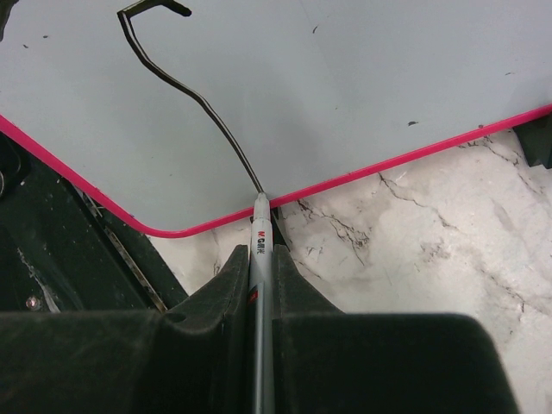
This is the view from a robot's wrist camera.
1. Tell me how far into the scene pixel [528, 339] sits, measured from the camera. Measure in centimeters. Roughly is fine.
Around 18 cm.
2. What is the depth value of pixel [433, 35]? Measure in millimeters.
Its depth is about 126 mm.
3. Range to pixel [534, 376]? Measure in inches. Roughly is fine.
The camera is 7 in from pixel [534, 376].
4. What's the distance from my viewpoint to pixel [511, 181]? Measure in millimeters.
185 mm from the camera.
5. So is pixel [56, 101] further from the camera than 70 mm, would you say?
Yes
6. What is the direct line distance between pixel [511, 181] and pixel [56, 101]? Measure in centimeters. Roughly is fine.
The distance is about 22 cm.
